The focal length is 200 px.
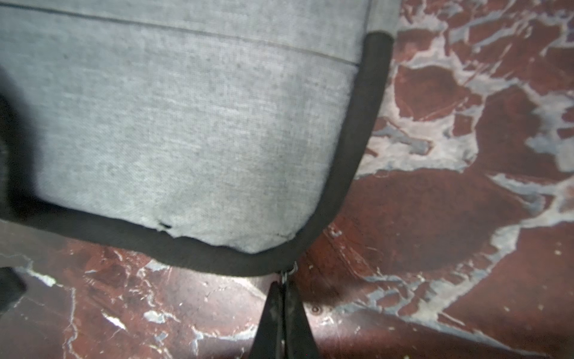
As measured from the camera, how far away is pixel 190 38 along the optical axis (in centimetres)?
6.9

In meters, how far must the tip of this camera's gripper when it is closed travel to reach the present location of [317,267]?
0.02

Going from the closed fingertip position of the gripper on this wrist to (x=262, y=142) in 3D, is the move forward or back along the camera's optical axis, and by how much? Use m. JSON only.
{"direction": "back", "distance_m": 0.020}

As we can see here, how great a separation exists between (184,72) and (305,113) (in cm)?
4.5

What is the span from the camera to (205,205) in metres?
0.08

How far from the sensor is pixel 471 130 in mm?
81

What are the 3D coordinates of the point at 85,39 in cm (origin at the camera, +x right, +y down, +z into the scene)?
(-7.1, -4.6, 7.2)

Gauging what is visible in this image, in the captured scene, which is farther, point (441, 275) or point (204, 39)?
point (441, 275)

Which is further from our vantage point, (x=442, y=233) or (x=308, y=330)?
(x=442, y=233)

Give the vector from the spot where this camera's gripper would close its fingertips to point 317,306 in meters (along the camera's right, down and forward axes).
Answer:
(0.017, 0.009, 0.004)

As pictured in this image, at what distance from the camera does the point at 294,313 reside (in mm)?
73

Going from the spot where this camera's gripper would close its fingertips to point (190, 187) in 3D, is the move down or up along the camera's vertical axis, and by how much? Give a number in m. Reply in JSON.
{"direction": "up", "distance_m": 0.047}

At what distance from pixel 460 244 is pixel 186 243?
11.8cm

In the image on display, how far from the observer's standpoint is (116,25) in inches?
2.79

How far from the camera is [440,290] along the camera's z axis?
0.09 meters

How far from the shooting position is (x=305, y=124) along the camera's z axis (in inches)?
2.97

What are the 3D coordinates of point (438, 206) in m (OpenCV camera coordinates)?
(0.067, 0.012, 0.086)

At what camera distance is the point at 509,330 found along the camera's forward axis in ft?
0.29

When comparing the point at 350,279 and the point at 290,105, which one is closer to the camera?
the point at 290,105

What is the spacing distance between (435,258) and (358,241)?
0.03m

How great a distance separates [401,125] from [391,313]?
0.263 feet

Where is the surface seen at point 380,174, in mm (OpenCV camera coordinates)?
(43, -1, 88)

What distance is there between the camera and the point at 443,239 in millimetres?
87
